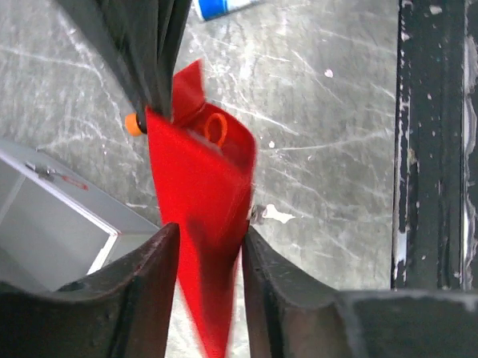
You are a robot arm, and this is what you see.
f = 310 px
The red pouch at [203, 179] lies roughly 0.03 metres from the fingertips.
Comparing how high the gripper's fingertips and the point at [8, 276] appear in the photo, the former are higher.
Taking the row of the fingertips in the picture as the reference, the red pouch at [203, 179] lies above it.
